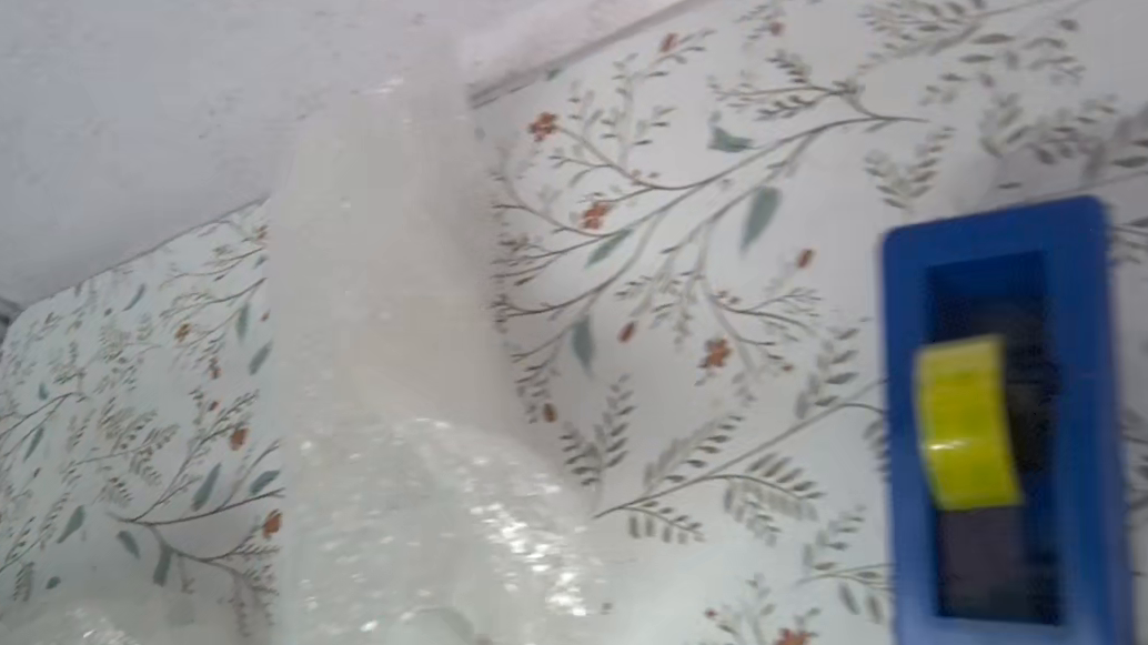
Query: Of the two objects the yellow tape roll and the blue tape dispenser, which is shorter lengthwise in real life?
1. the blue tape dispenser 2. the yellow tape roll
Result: 2. the yellow tape roll
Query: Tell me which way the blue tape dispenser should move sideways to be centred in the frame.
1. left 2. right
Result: 1. left
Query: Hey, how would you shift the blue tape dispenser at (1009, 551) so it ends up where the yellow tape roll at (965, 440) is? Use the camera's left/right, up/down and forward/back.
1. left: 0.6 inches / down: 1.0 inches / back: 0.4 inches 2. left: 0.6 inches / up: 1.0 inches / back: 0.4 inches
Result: 2. left: 0.6 inches / up: 1.0 inches / back: 0.4 inches
